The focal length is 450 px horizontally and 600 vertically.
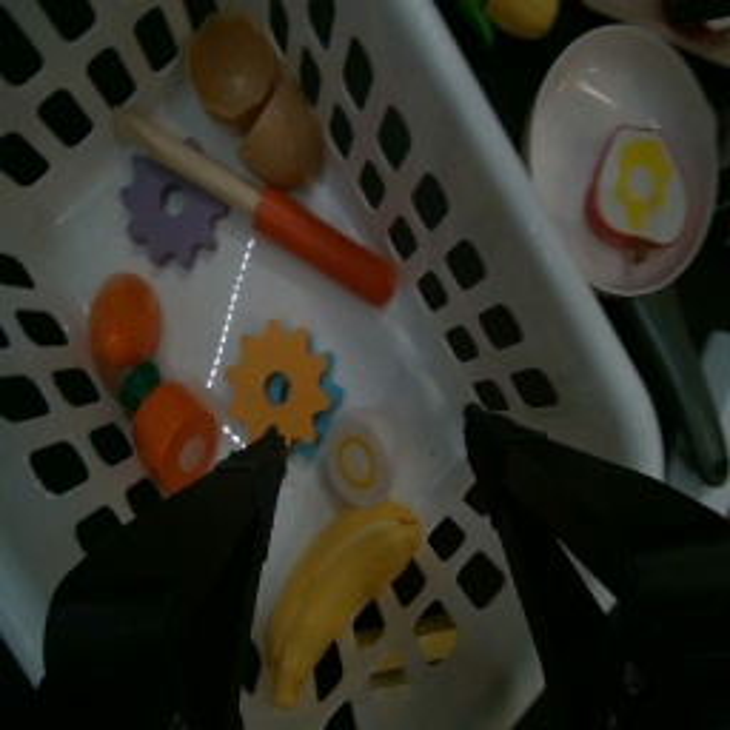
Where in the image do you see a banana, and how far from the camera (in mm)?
(337, 585), 200 mm

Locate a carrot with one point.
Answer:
(286, 223)

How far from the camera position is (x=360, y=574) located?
0.655 ft

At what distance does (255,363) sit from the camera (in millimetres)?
213

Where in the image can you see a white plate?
(585, 86)

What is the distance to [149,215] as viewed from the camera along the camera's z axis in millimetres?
213

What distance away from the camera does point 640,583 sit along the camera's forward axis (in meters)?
0.071

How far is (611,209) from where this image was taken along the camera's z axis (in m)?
0.243

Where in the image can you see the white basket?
[543,357]

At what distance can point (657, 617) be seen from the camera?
7.1cm

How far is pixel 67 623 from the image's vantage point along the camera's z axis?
0.069 metres
